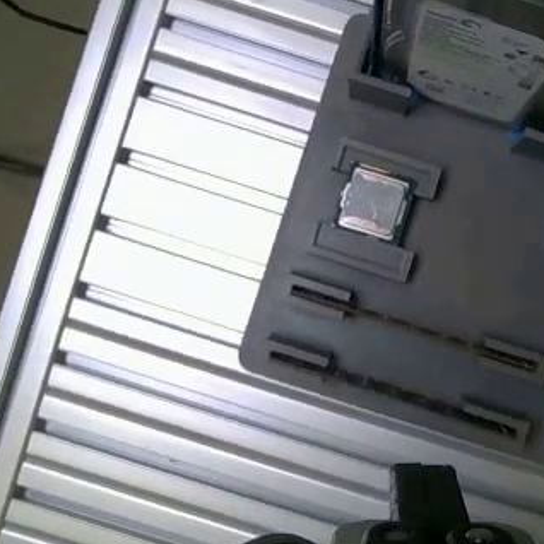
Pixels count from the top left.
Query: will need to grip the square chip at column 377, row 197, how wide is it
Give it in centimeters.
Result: 3.5 centimeters
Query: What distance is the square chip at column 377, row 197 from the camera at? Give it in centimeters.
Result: 36.0 centimeters
